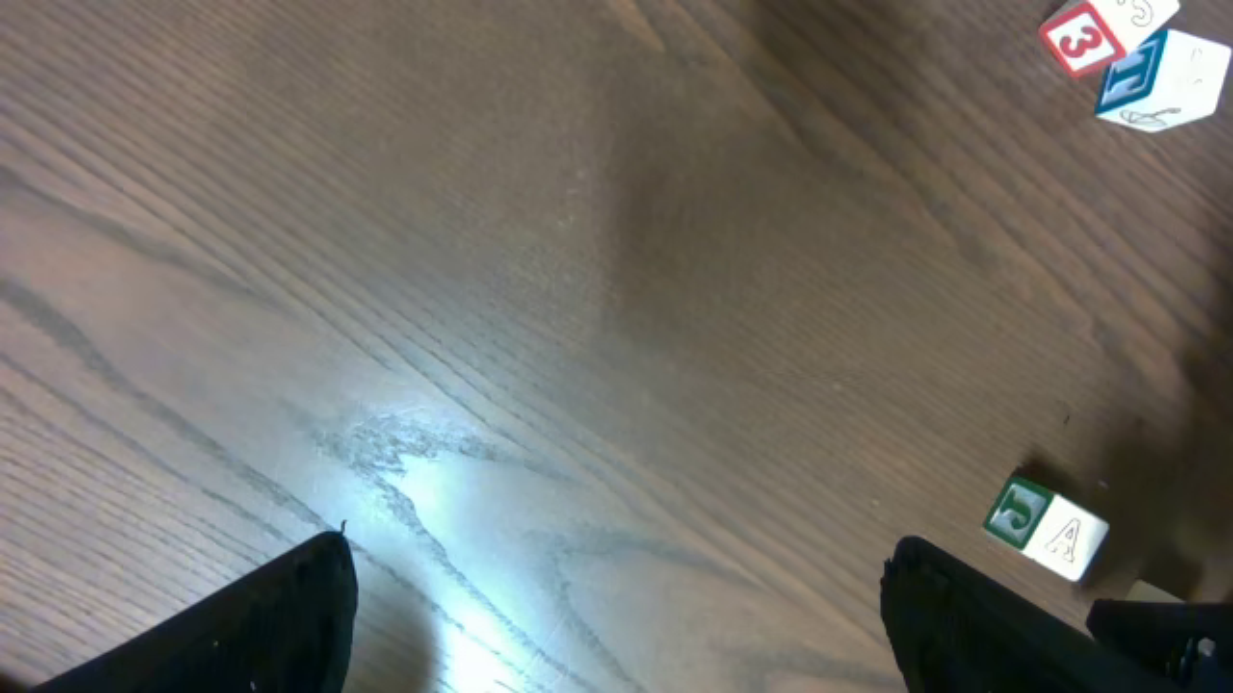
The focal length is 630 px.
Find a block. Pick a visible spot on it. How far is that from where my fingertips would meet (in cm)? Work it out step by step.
Where the fingertips would meet: pixel (615, 568), depth ≈ 9.5 cm
Block: pixel (1050, 530), depth ≈ 26.9 cm
Forward = object depth - fingertip depth = 26.9 - 9.5 = 17.4 cm
Right of the fingertips ≈ 18.7 cm
Down from the fingertips ≈ 4.6 cm
Total distance = sqrt(forward^2 + right^2 + down^2) = sqrt(17.4^2 + 18.7^2 + 4.6^2) = 26.0 cm
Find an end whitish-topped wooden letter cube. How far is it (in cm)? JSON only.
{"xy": [1099, 29], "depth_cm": 26.1}
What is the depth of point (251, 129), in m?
0.259
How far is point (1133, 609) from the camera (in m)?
0.265
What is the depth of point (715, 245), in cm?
27.8
